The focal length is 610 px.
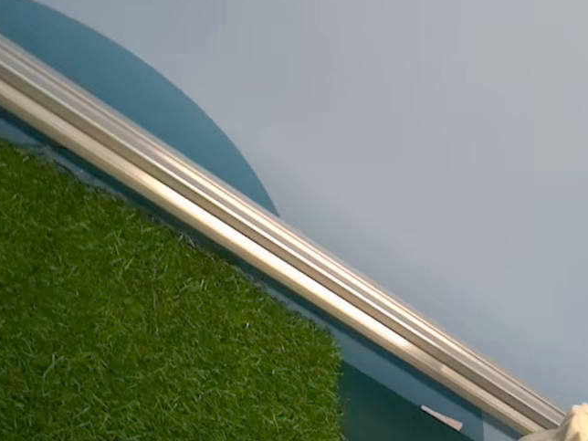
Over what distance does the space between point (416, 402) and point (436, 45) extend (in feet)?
0.93

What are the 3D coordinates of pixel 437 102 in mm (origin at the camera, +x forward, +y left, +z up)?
(461, -102, 71)

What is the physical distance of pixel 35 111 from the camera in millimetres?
465

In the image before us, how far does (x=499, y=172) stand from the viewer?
47.2 cm

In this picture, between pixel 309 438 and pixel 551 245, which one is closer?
pixel 309 438

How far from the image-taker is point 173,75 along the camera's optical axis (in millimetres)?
494

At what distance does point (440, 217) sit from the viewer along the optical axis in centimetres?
49.7

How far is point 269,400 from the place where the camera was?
441mm

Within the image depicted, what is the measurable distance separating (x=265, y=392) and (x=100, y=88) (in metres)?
0.25

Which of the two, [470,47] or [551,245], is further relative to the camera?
[551,245]

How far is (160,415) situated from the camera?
1.276ft

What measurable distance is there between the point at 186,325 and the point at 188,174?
10.3 centimetres

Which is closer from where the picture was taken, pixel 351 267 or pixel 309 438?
pixel 309 438

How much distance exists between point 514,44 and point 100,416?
347mm

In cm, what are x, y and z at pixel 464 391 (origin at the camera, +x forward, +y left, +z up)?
(48.7, -14.1, -13.4)

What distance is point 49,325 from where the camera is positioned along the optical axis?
39.9 cm

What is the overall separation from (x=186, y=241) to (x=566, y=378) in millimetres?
355

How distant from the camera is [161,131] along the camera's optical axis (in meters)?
0.52

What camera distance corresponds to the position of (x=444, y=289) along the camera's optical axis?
522 mm

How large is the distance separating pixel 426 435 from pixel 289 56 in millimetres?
309

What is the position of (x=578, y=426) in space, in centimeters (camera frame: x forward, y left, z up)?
(32.8, -16.3, -11.0)
